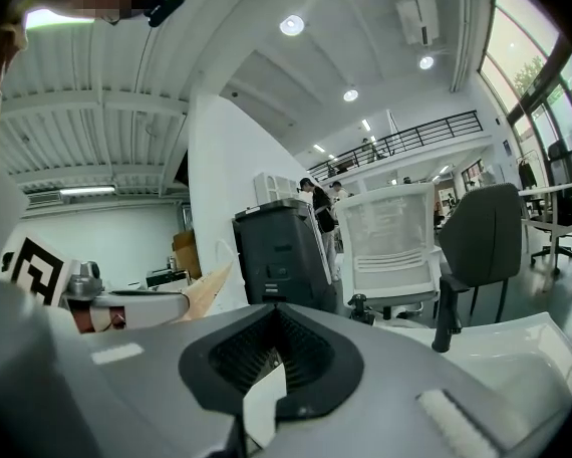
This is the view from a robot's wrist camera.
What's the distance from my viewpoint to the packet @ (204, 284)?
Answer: The packet @ (204, 284) sits 17 cm from the camera.
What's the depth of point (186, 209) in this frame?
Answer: The estimated depth of point (186, 209) from the camera is 244 cm.
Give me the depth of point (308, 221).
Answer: The distance between the lens and point (308, 221) is 111 cm.
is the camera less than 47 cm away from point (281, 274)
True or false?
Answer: False.
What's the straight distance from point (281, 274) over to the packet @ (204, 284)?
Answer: The Euclidean distance from point (281, 274) to the packet @ (204, 284) measures 87 cm.
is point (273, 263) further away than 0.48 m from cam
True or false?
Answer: True.
